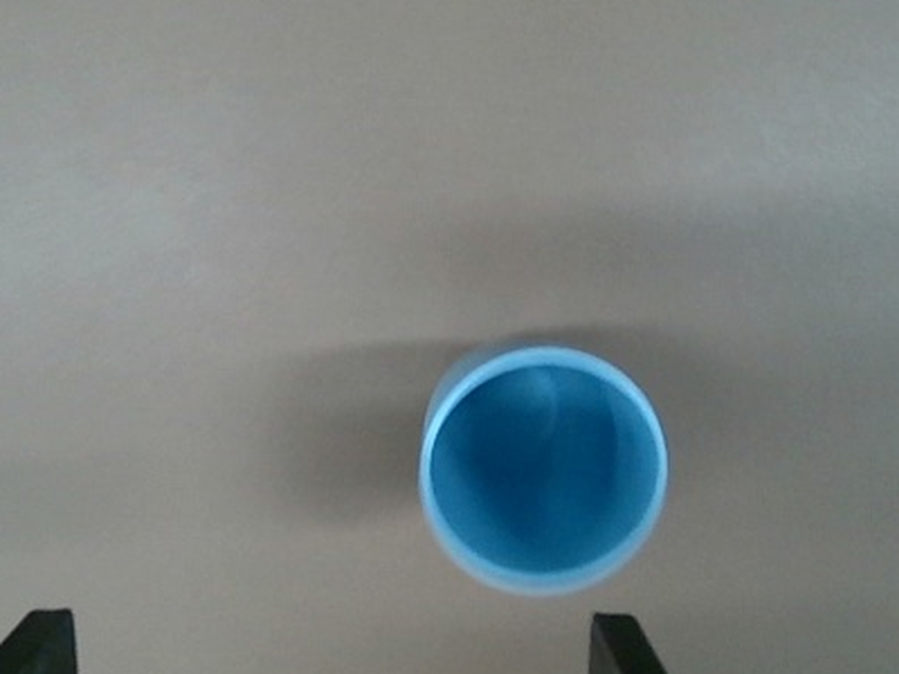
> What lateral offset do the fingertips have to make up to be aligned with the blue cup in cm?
Right 7.6 cm.
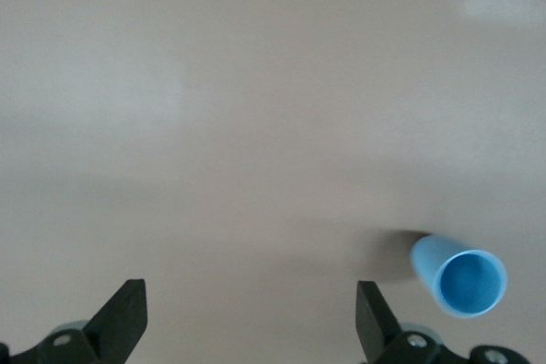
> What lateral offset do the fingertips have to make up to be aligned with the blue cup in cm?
Right 25.1 cm.
